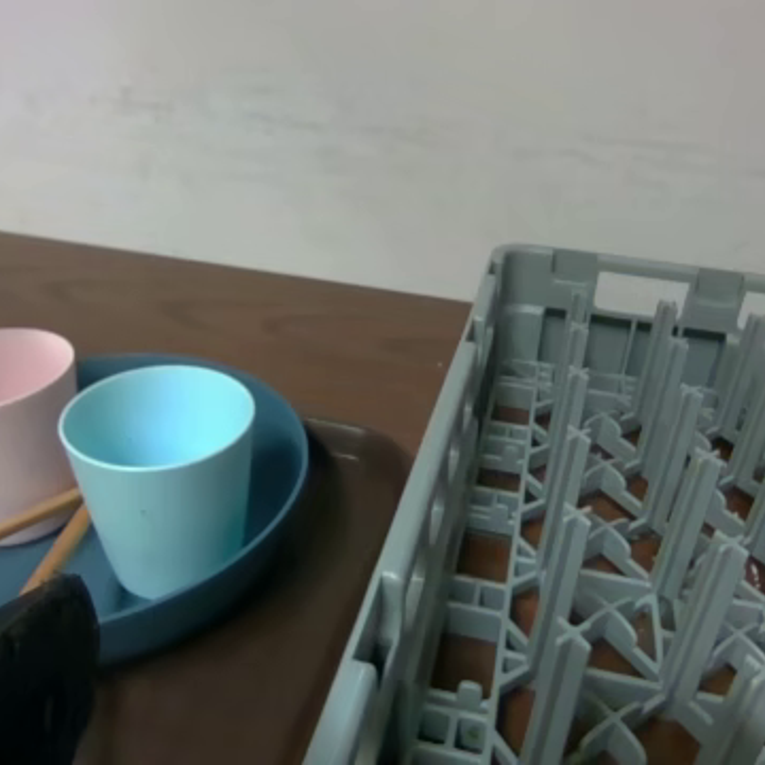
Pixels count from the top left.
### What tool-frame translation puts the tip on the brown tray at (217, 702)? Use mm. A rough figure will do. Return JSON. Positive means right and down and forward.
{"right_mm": -80, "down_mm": 154, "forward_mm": 119}

